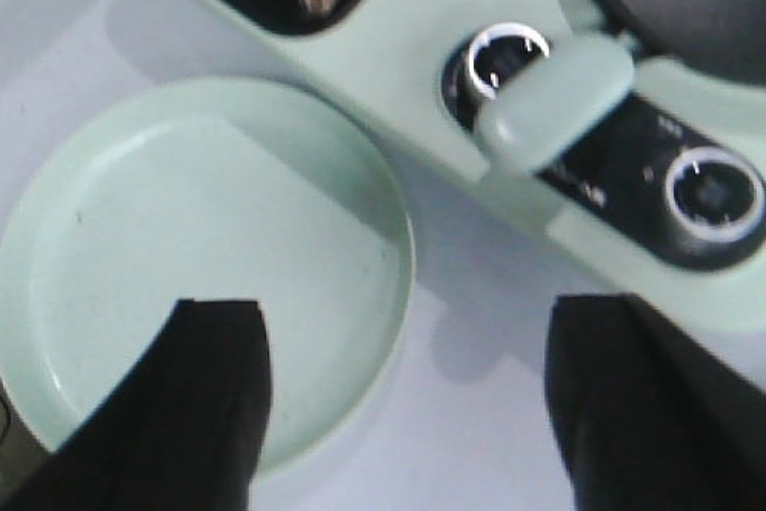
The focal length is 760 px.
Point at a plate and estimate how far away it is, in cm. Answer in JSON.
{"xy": [208, 188], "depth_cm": 35.6}
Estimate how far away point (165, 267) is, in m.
0.346
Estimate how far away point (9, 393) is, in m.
0.315
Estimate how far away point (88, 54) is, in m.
0.391
